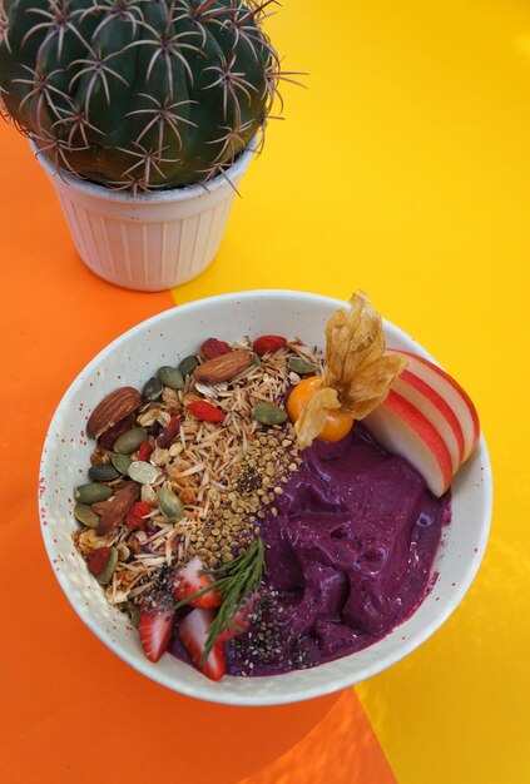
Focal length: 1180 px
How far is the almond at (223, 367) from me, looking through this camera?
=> Around 48.6 cm
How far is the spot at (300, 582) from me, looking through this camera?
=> Around 44.7 cm
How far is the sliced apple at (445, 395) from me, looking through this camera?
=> Around 45.8 cm
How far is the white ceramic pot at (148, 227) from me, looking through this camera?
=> Around 50.6 cm
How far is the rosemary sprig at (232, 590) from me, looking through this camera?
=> Around 42.8 cm
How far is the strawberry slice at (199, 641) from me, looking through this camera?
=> Around 42.7 cm
